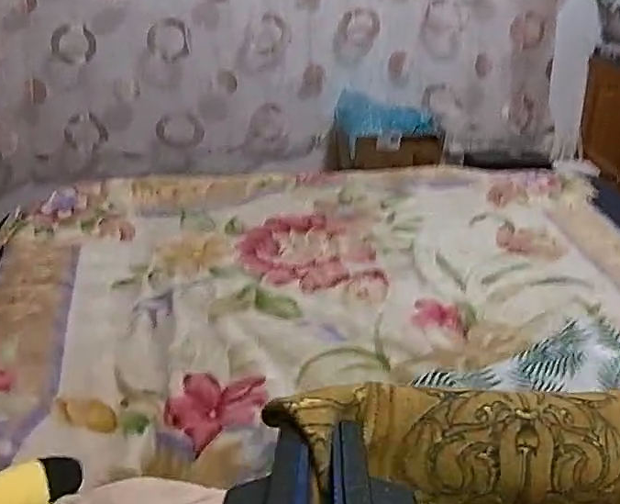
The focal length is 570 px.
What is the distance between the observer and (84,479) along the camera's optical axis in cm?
54.6

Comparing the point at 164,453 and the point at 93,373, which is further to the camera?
the point at 93,373

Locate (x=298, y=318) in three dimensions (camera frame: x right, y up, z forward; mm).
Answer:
(-18, -102, 877)

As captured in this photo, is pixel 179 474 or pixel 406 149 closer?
pixel 179 474

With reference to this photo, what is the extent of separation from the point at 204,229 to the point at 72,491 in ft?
2.323

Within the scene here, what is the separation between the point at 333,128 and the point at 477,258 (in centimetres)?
108.5

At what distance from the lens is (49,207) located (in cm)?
116.7

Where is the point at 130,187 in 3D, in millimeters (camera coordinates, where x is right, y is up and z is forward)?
(-416, 154, 1276)

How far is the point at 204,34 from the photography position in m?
1.790

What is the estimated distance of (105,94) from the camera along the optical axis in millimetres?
1814

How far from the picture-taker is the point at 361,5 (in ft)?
6.011

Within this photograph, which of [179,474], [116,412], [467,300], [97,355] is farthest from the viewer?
[467,300]

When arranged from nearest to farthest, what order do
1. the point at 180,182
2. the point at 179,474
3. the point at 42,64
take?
the point at 179,474, the point at 180,182, the point at 42,64

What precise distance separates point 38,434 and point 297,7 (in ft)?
5.321

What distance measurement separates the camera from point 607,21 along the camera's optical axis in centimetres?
193.7

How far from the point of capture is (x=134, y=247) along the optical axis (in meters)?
1.055

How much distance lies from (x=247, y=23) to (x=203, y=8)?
0.515 ft

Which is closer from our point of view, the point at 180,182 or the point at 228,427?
the point at 228,427

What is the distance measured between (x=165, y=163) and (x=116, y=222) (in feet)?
2.871

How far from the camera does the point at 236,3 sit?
1.761 m

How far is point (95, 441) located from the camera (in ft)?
1.990

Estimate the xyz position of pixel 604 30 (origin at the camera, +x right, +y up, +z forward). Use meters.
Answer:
(1.181, 0.923, 1.964)

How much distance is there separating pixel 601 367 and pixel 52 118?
181.9cm
